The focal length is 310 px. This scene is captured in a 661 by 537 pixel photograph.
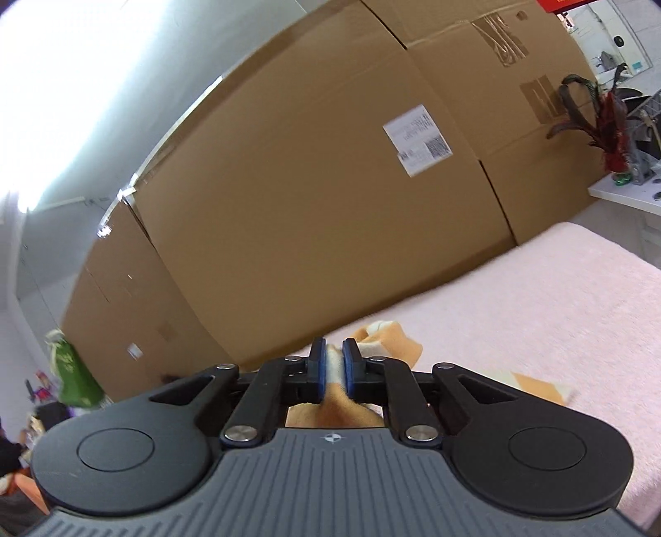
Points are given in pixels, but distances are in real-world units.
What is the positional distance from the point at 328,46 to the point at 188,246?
48.0 centimetres

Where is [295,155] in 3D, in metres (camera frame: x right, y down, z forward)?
(-0.065, -0.190, 0.486)

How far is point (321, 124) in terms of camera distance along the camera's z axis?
458 millimetres

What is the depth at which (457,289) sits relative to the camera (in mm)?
444

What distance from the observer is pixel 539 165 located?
404mm

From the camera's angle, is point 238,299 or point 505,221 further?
point 238,299

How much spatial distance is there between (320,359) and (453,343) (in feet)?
0.892

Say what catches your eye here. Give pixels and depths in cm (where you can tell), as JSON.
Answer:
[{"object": "cloth", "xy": [393, 343]}, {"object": "bed", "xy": [558, 310], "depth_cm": 25.0}]

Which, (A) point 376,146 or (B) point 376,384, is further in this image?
(A) point 376,146

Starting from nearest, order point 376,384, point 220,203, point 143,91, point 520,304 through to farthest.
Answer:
1. point 376,384
2. point 520,304
3. point 220,203
4. point 143,91

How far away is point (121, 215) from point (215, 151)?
0.359 m

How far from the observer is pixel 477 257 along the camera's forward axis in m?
0.485

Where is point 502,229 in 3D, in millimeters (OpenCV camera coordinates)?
(279, -66, 457)

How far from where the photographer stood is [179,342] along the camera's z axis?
757 mm

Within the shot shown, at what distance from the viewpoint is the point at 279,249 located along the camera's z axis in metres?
0.555

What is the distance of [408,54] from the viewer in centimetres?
38.8

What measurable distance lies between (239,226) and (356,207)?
224 millimetres

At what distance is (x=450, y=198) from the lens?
1.490ft
